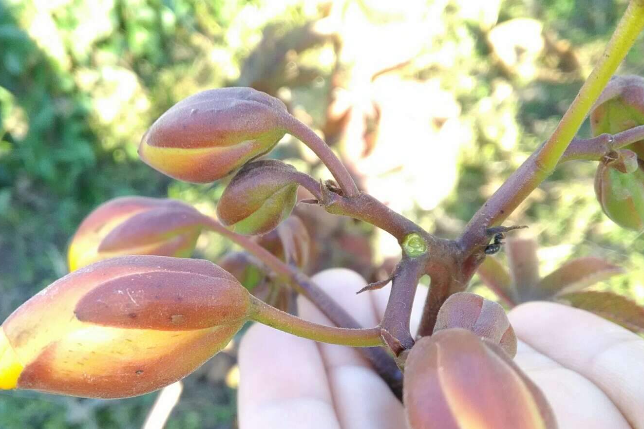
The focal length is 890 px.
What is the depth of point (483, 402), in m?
0.126
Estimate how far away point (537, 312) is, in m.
0.241
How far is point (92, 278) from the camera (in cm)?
14.2
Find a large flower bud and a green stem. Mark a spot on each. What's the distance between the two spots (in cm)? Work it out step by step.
Large flower bud: pixel (112, 330), depth ≈ 14.0 cm
Green stem: pixel (311, 327), depth ≈ 15.1 cm
Difference in the image plane ≈ 3.2 cm
Depth difference = 15.1 - 14.0 = 1.1 cm
Distance = sqrt(difference in the image plane^2 + depth difference^2) = sqrt(3.2^2 + 1.1^2) = 3.4 cm
